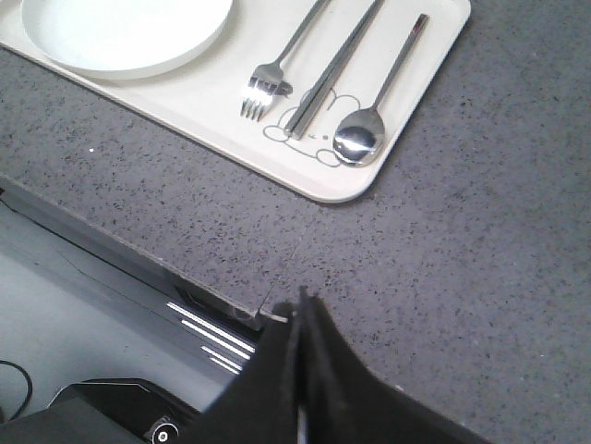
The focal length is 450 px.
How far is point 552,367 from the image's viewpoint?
276mm

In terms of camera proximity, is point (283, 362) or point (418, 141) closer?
point (283, 362)

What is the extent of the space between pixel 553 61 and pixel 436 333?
27.4 cm

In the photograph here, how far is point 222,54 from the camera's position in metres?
0.400

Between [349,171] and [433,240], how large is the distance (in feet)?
0.257

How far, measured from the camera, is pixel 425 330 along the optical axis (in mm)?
286

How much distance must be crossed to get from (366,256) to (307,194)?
5.9cm

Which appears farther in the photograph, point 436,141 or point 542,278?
point 436,141

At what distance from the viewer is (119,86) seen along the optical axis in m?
0.380

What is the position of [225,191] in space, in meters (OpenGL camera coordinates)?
(-0.049, 0.014, -0.335)

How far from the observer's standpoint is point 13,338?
3.696 feet

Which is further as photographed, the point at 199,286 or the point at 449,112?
the point at 449,112

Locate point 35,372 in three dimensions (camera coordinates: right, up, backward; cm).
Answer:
(-61.0, -38.2, -108.9)

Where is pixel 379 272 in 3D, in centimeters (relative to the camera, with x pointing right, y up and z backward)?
(5.9, -4.1, -30.5)

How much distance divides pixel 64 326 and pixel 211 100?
98.8 cm

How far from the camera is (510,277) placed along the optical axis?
0.994 feet

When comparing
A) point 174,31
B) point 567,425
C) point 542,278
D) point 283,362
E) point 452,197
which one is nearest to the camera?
point 283,362

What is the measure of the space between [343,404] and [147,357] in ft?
3.740

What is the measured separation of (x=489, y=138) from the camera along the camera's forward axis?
35.9 centimetres

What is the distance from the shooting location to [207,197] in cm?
33.2

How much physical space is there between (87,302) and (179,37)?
0.949 metres

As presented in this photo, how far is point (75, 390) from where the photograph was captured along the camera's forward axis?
1.006m

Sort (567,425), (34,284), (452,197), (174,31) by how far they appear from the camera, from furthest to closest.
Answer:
(34,284), (174,31), (452,197), (567,425)
